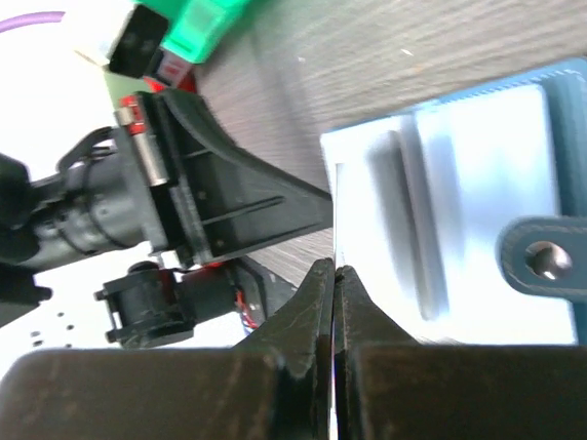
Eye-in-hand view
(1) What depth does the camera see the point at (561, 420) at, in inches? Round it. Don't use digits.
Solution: one inch
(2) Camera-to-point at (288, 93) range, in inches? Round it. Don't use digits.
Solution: eleven inches
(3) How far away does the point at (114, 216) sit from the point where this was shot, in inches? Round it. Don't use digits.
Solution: ten inches
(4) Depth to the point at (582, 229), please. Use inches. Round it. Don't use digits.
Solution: four inches
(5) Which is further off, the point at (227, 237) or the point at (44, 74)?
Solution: the point at (44, 74)
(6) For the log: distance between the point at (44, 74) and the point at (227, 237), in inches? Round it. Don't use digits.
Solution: twenty-three inches
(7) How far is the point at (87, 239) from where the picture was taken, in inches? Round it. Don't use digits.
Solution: eleven inches
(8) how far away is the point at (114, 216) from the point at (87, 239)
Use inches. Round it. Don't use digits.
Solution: one inch
